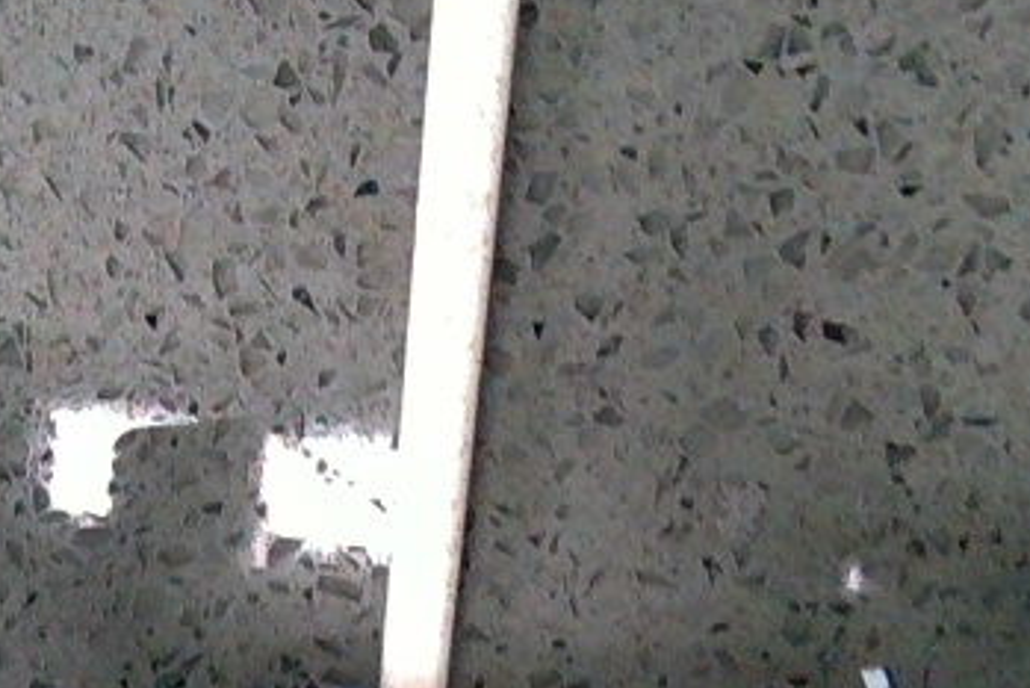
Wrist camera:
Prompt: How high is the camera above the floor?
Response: 107 millimeters

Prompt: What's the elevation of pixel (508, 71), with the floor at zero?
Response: 0 millimeters

